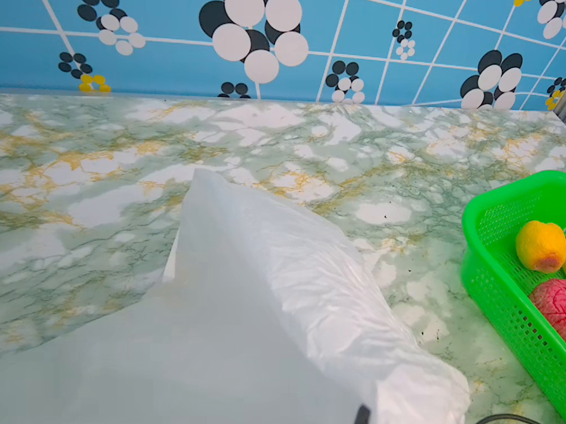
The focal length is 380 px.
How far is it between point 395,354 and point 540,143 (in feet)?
2.558

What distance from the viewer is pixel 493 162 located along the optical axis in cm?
62.2

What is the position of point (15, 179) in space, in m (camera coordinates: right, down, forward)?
(-0.281, -0.034, 0.501)

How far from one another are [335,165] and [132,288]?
30.1 cm

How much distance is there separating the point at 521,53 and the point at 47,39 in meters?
0.793

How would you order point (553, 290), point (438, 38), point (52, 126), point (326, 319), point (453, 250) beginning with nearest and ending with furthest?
point (326, 319), point (553, 290), point (453, 250), point (52, 126), point (438, 38)

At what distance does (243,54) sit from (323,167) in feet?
0.709

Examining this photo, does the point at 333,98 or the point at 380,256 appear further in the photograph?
the point at 333,98

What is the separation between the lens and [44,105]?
58.2 centimetres

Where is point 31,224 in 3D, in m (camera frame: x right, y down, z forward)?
(-0.247, 0.011, 0.466)

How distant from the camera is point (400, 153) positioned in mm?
609

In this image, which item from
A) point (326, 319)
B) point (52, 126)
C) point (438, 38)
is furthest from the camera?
point (438, 38)

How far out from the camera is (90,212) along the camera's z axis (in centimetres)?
48.1

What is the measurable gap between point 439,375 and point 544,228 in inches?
18.23

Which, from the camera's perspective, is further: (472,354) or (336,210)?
(336,210)

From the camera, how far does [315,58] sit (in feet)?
2.117

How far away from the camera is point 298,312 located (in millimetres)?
140

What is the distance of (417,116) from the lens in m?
0.685

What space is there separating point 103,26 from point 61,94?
10.4 centimetres

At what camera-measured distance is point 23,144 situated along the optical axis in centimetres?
53.6

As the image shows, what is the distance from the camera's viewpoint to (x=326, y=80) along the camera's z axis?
2.218ft

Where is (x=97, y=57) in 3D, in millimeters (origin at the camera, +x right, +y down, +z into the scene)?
(-248, -204, 610)

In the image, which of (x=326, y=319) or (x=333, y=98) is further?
(x=333, y=98)
